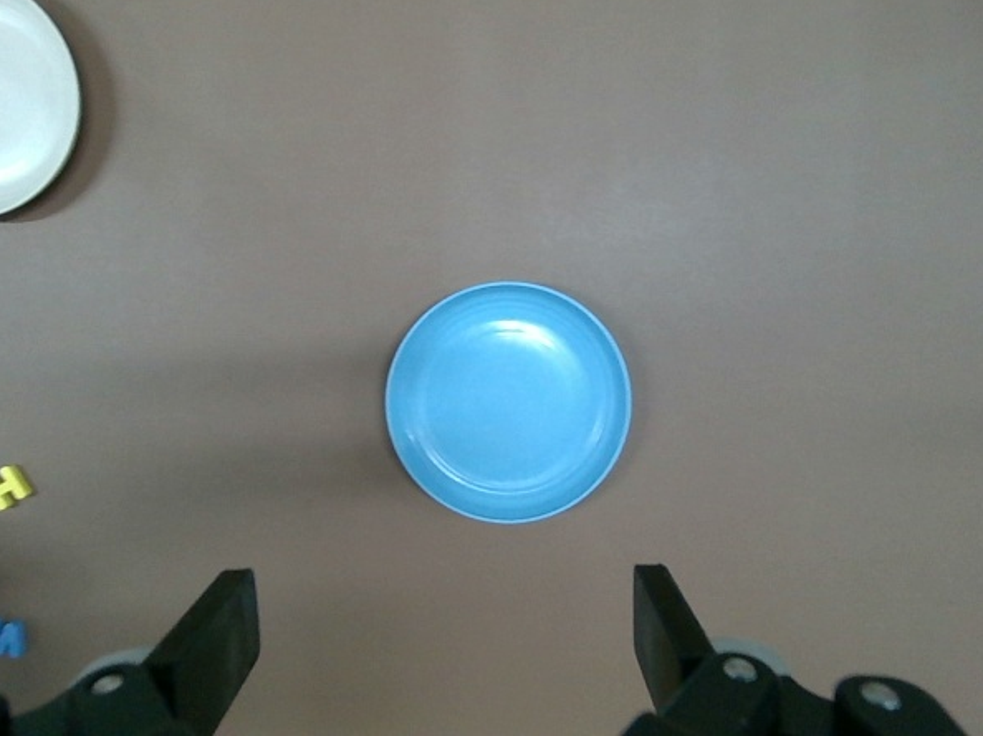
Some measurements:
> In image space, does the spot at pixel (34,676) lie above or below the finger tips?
below
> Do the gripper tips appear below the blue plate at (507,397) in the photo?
yes
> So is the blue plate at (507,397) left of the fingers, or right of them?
right
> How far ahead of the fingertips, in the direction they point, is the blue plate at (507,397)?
0.369 m
